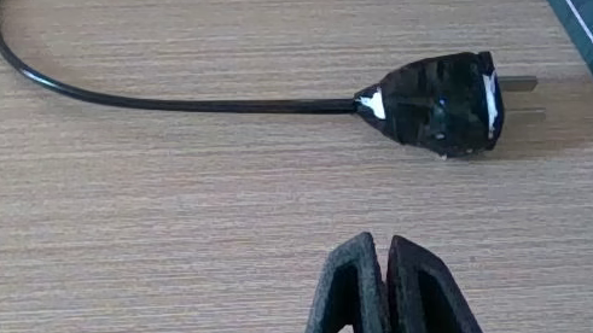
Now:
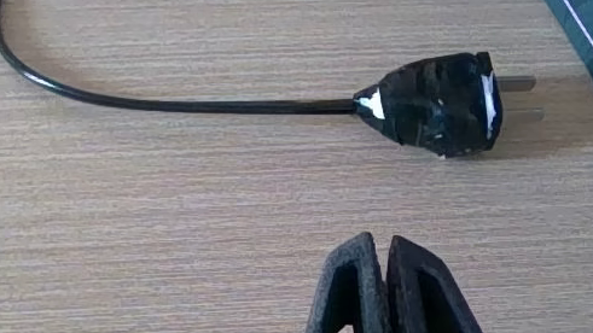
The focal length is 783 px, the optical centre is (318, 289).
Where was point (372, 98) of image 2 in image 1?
[373, 97]
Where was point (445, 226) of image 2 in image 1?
[445, 226]
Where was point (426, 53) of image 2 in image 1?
[428, 52]
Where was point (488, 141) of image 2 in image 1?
[490, 141]
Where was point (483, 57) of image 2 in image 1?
[485, 56]
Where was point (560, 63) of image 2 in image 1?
[563, 63]
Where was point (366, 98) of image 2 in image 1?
[367, 97]
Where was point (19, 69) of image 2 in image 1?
[18, 67]
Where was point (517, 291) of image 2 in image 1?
[518, 292]
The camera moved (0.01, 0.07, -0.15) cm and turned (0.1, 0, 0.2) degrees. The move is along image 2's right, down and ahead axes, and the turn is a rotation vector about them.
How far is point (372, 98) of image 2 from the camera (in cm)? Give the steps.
Same point in image 1: (373, 97)
Lens distortion: small
Corrected for the turn = (373, 97) rotated by (-0.1, 0, -0.2) degrees = (372, 98)
Shift in x = 372 − 372 = 0 px, too small to triangulate
Estimated depth ≈ 23.6 cm
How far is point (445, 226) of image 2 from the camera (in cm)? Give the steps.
Same point in image 1: (445, 226)
Lens distortion: small
Corrected for the turn = (445, 226) rotated by (-0.1, 0, -0.2) degrees = (445, 227)
Shift in y = 227 − 226 = 1 px, too small to triangulate
Estimated depth ≈ 23.8 cm
